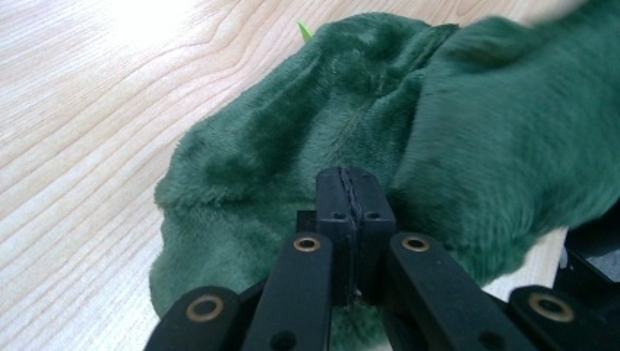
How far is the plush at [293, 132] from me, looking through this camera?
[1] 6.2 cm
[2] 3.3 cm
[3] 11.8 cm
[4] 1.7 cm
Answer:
[3]
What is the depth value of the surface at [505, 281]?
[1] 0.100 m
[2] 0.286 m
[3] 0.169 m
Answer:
[3]
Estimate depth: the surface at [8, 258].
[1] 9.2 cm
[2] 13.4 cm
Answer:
[2]
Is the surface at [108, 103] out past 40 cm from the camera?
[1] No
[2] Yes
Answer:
[1]
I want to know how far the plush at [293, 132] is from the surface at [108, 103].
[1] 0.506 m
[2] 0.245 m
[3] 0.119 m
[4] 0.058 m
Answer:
[3]
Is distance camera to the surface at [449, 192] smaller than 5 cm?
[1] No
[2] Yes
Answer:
[1]
